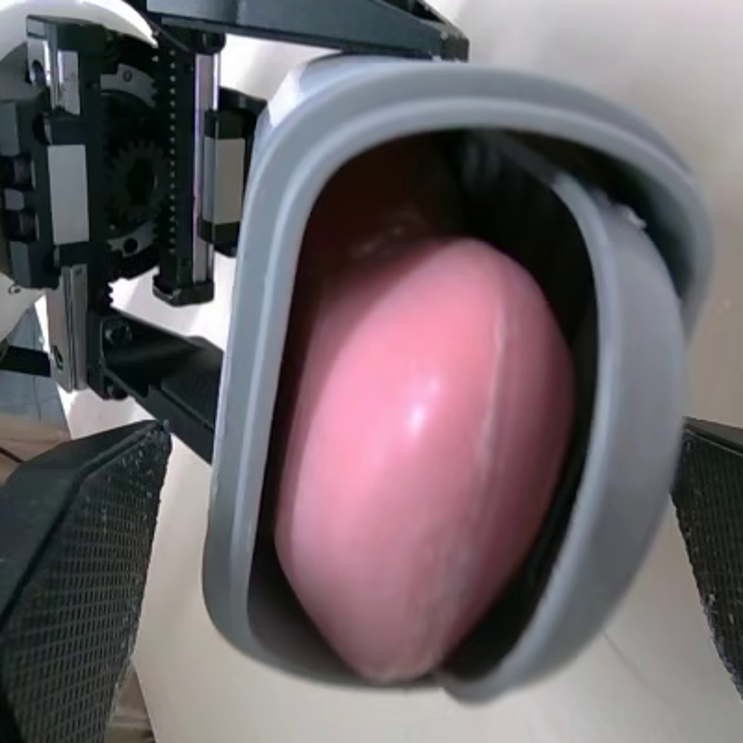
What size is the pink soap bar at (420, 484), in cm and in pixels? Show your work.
Real size: about 4.0 cm
Edges: (404, 679), (442, 238)
Size in pixels = sqrt((442 - 404)^2 + (679 - 238)^2) = 443 px
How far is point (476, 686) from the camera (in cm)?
6.8
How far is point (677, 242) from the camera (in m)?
0.08
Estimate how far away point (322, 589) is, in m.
0.06
